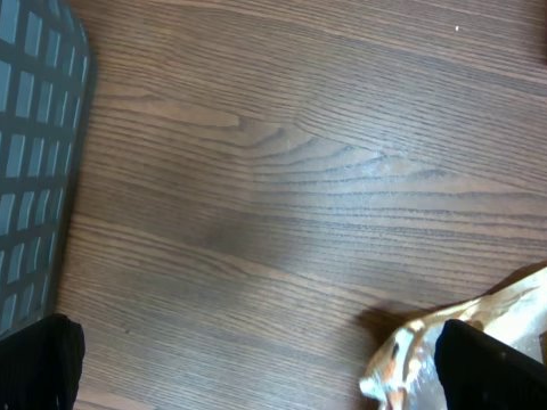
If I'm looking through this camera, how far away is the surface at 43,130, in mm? Close to 247 millimeters.
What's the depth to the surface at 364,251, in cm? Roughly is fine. It's 34 centimeters away.
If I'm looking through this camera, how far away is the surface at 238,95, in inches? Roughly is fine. The surface at 238,95 sits about 13 inches away.
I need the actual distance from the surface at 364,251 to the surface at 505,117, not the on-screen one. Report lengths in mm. Somewhere around 168 millimeters.
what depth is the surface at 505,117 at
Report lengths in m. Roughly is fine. Roughly 0.33 meters.
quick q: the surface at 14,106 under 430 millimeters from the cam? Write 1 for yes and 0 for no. 1
